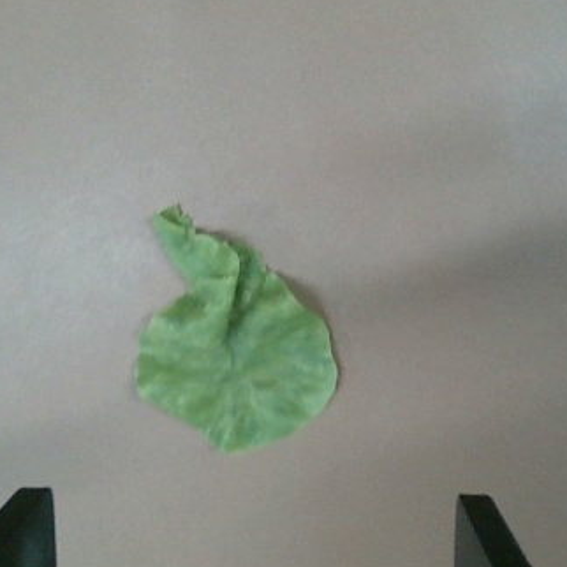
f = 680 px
> The green wrinkly lettuce near (x=236, y=360) sideways from the fingers: how far (cm)?
left 2.7 cm
> How far forward until the jaws are level with the green wrinkly lettuce near (x=236, y=360) (cm)?
around 23.4 cm
